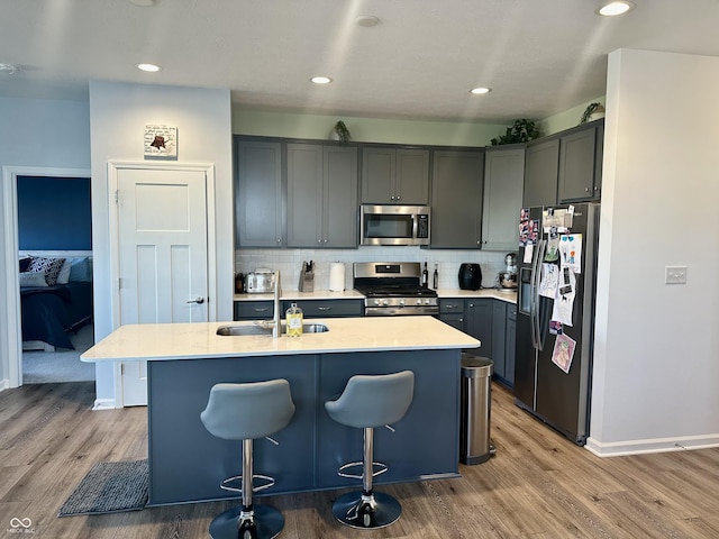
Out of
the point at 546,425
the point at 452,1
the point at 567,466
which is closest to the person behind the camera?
the point at 452,1

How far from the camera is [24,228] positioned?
8203 mm

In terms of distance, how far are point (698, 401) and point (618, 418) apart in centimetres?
64

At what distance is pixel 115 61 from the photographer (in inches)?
134

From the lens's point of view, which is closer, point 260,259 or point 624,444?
point 624,444

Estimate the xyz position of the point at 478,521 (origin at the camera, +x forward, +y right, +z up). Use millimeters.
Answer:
(2533, 613, -1305)

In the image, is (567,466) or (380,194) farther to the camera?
(380,194)

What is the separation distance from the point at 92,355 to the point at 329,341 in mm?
1161

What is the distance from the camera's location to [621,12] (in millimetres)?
2561

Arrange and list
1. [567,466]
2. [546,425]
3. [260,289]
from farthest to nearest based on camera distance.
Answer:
[260,289], [546,425], [567,466]

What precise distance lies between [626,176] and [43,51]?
3904 millimetres

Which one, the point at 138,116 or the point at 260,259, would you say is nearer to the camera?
the point at 138,116

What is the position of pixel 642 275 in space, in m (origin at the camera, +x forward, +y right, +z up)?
(3.27, 1.89, -0.04)

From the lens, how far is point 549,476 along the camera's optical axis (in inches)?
119

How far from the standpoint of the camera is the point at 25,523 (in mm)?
2463

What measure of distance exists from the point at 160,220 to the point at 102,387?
4.87 feet

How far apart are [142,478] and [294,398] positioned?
109cm

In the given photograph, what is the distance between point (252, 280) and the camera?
475cm

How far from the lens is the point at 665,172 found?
3244 millimetres

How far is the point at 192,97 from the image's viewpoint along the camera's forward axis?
4047 millimetres

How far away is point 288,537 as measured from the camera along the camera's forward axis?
2.38 meters

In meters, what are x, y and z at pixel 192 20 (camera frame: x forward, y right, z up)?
(2.75, -0.94, 1.40)

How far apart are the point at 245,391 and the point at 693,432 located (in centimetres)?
320
